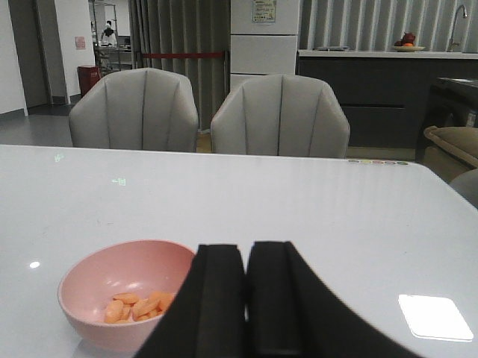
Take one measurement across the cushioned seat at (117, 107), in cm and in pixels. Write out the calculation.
True span ≈ 43.9 cm
Endpoints: (75, 106), (196, 110)
Span in pixels = √((196 − 75)² + (110 − 106)²) = 121 px
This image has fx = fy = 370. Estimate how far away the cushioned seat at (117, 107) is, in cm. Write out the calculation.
Depth = focal length × true span / span in pixels = 370 × 43.9 / 121 = 134.2 cm
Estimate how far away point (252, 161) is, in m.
0.884
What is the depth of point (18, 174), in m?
0.779
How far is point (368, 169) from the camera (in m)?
0.835
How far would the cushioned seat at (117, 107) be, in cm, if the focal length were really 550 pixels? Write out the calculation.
Depth = focal length × true span / span in pixels = 550 × 43.9 / 121 = 199.5 cm
